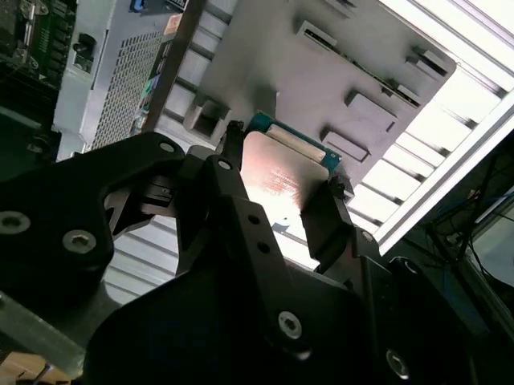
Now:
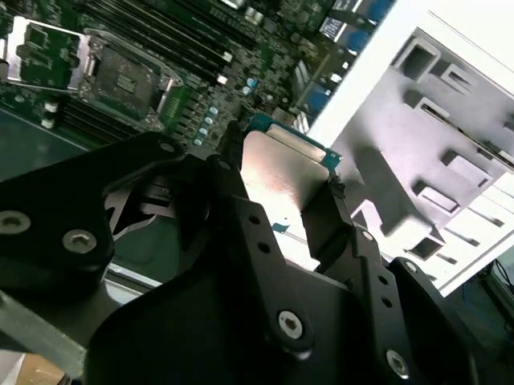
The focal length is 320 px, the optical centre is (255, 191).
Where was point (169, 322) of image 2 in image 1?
on the gripper
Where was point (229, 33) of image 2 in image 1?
out of view
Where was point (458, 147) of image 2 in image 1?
[361, 85]
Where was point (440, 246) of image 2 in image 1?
[349, 198]
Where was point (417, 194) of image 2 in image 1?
[321, 140]
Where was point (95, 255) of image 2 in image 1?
on the gripper
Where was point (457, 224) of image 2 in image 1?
[375, 179]
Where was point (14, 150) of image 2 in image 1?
out of view
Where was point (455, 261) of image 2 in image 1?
[381, 223]
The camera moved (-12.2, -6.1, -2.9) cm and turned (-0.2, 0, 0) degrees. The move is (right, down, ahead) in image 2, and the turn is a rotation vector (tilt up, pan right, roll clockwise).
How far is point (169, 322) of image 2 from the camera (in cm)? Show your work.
Match in image 1: it moves with the camera, so can't triangulate
Depth ~ 6.0 cm
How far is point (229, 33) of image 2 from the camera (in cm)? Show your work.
Match in image 1: out of view, so can't triangulate
Depth ~ 29.9 cm
